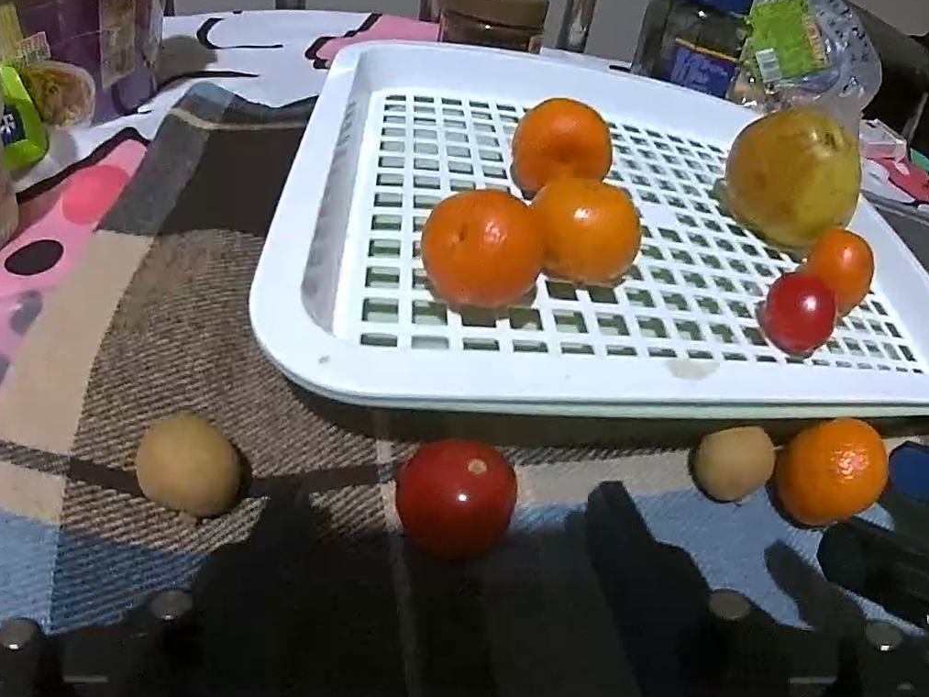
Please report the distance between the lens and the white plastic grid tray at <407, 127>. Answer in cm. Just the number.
26.7

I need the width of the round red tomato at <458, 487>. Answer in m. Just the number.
0.028

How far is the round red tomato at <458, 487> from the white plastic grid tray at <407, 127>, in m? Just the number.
0.203

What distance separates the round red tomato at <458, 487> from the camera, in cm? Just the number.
12.3

